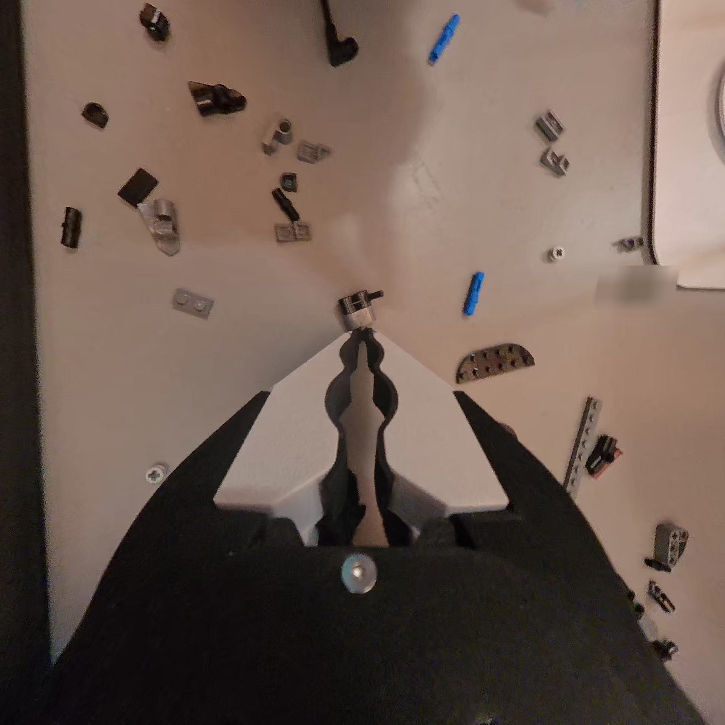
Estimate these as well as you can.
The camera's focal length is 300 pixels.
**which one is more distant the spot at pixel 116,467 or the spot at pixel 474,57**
spot at pixel 474,57

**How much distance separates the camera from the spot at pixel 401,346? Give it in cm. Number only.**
16.4

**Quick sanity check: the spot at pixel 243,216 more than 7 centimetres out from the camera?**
Yes.

